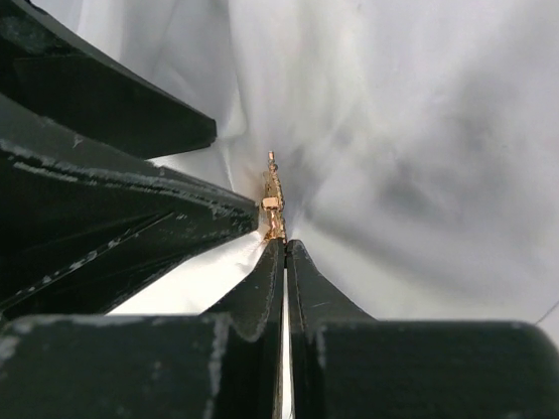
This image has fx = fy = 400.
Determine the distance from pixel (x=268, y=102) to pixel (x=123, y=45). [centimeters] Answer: 8.5 centimeters
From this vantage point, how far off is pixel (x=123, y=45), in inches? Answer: 7.5 inches
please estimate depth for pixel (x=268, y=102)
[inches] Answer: 6.3 inches
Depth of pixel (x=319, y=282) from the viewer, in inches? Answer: 3.9 inches
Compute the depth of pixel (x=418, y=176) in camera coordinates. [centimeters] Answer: 13.8 centimeters
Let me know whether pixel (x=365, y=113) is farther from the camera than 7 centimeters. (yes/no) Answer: yes
